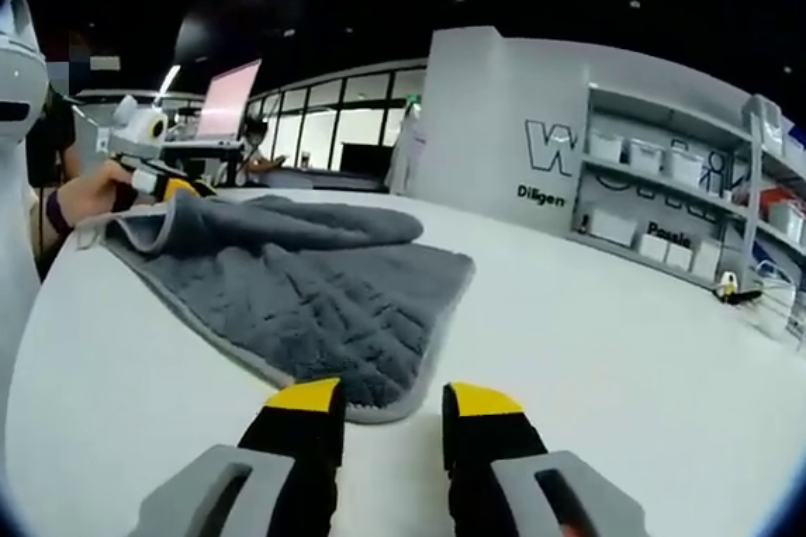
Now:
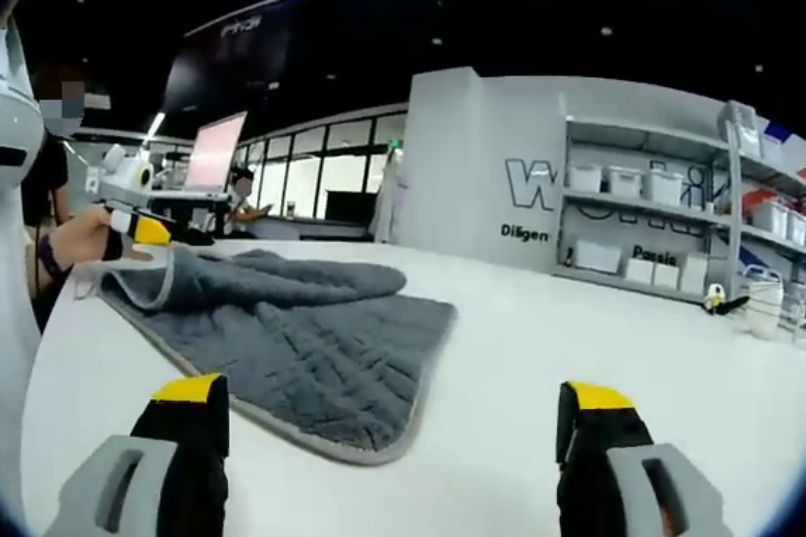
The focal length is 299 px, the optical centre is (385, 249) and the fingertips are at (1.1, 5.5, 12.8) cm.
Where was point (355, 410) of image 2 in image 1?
[358, 360]
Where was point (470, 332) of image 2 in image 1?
[484, 288]
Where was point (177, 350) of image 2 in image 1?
[175, 293]
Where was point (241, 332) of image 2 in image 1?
[243, 274]
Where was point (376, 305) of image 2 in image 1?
[389, 252]
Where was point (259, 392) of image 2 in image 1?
[255, 337]
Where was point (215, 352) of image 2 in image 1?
[214, 294]
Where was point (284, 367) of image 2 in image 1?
[285, 310]
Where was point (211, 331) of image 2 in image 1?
[212, 273]
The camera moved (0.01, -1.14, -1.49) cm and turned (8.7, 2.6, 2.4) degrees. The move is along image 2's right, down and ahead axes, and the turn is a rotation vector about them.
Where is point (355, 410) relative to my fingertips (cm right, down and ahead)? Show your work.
Match in image 1: (358, 360)
Lens distortion: too large to triangulate
Depth by eye ~ 14.1 cm
Right of the camera ~ -1.6 cm
Down from the camera ~ 8.5 cm
From the fingertips = (right, down, depth) - fingertips = (-1.6, 8.5, 14.1) - (1.1, 5.5, 12.8) = (-2.7, 3.0, 1.3) cm
Would the fingertips close on that exact spot? no
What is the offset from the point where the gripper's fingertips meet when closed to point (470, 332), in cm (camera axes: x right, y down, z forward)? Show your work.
Match in image 1: (484, 288)
Lens distortion: small
Without the rotation = (484, 288) rotated by (-8.7, -2.6, -2.4) degrees = (474, 331)
Shift in x = 474 - 470 = 4 px, too small to triangulate
Depth by eye ~ 32.0 cm
Right of the camera ~ 9.6 cm
Down from the camera ~ 9.4 cm
From the fingertips = (right, down, depth) - fingertips = (9.6, 9.4, 32.0) - (1.1, 5.5, 12.8) = (8.5, 3.9, 19.2) cm
Would the fingertips close on that exact spot? no
